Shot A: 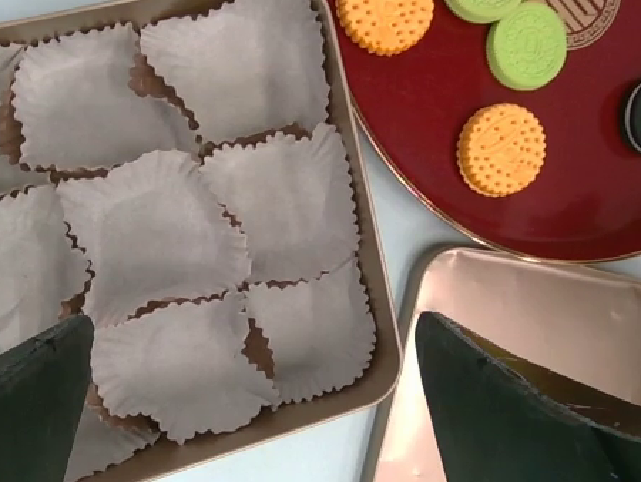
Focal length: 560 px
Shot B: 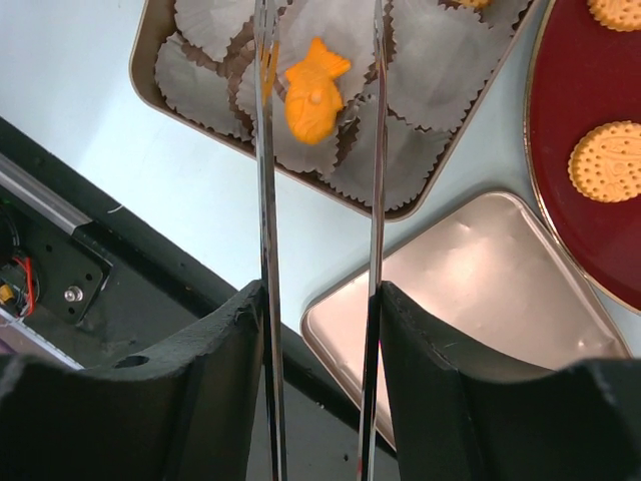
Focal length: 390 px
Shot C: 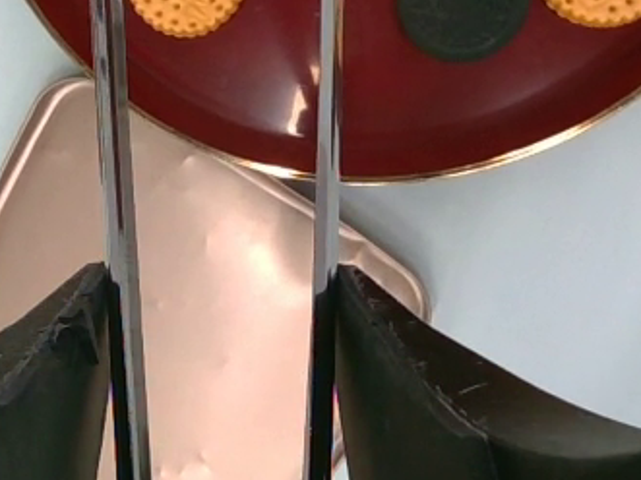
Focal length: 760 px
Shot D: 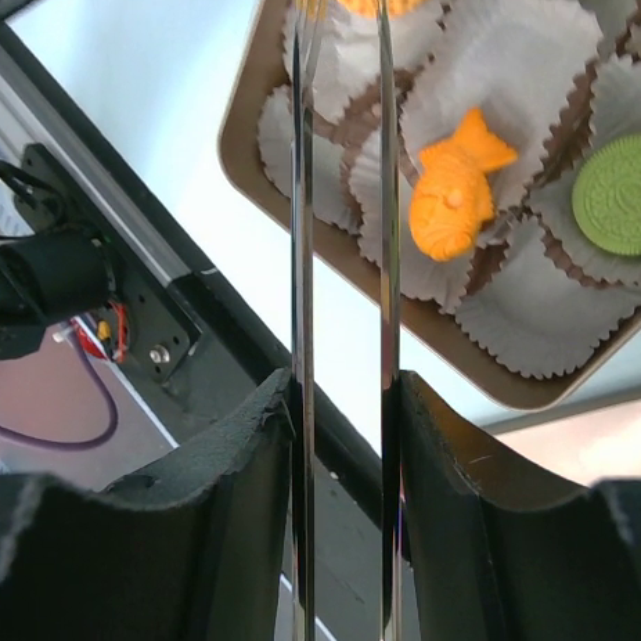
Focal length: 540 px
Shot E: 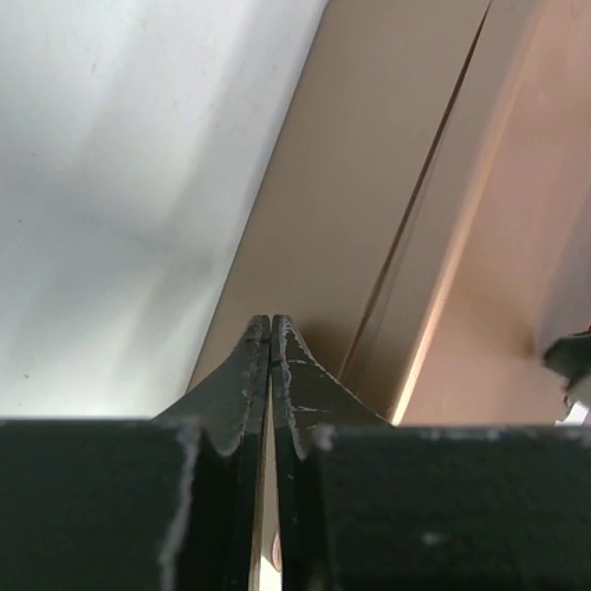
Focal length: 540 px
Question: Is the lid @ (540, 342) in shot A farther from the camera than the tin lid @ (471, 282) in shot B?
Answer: yes

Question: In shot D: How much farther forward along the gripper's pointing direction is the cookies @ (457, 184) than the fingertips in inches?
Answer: 4in

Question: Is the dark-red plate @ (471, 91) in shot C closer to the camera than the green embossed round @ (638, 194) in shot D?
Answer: no

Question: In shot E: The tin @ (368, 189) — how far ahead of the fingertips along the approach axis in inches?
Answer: 1in

